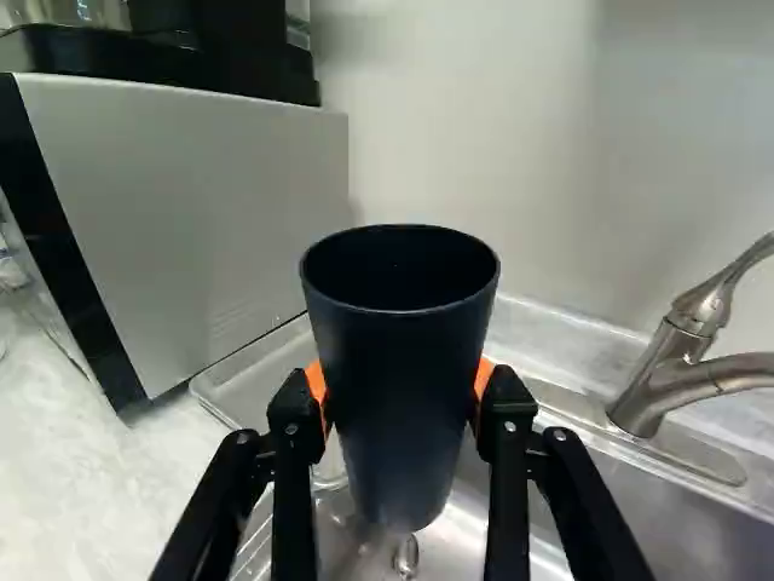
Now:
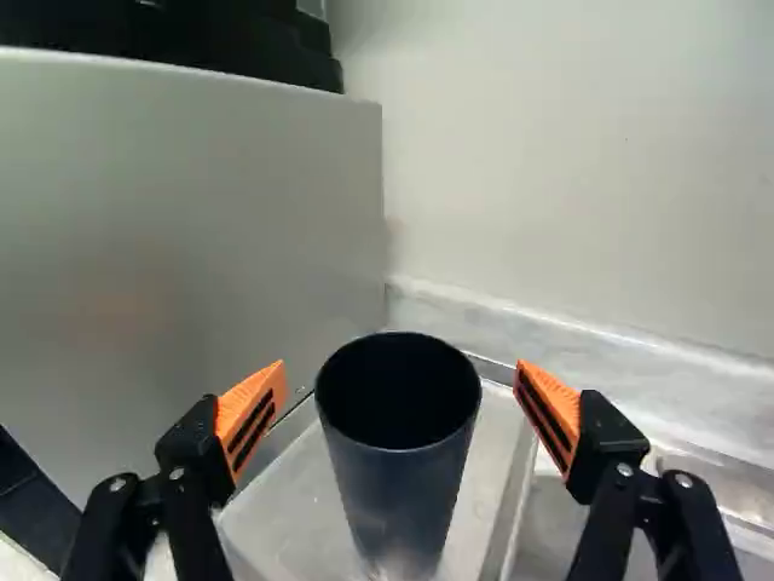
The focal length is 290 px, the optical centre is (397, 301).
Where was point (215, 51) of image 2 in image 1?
[231, 78]
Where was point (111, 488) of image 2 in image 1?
on the gripper
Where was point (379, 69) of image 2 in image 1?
[351, 85]
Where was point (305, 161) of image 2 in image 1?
[287, 153]
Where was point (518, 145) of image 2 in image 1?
[446, 154]
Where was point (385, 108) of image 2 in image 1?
[351, 117]
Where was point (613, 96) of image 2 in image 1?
[505, 126]
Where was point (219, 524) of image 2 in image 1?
[213, 394]
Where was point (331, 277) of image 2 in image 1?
[303, 239]
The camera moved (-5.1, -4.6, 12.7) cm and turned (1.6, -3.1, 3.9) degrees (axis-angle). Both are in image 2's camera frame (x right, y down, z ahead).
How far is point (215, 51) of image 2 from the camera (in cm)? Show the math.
Match in image 1: (231, 78)
Lens distortion: small
With the camera's turn undone = (231, 78) rotated by (-1.6, 3.1, -3.9) degrees = (241, 108)
Disparity in y = 108 - 51 = 57 px
Pixels from centre = 108 - 301 = -193 px
Depth = (focal length · move down - pixels from centre · move ahead) / disparity = (290 · (-4.6) - (-193) · 12.7) / 57 = (-1334 - (-2451.1)) / 57 = 1117.1 / 57 = 19.6 cm
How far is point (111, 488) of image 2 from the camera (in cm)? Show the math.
Match in image 1: it moves with the camera, so can't triangulate
Depth ≈ 9.7 cm
